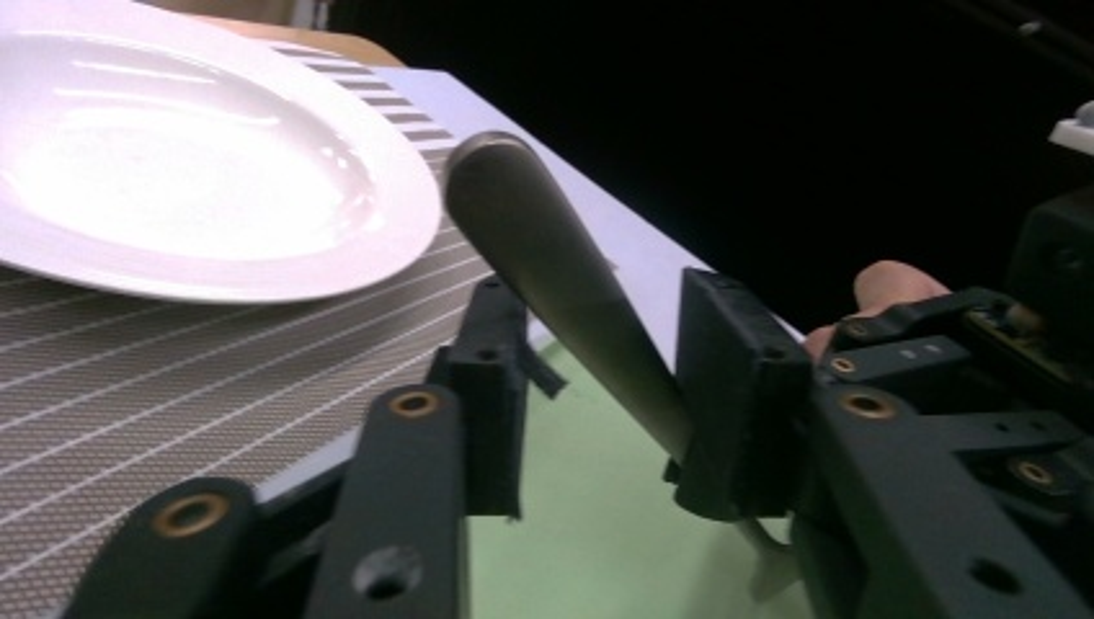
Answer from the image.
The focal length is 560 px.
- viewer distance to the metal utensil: 84 mm
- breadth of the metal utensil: 13 mm
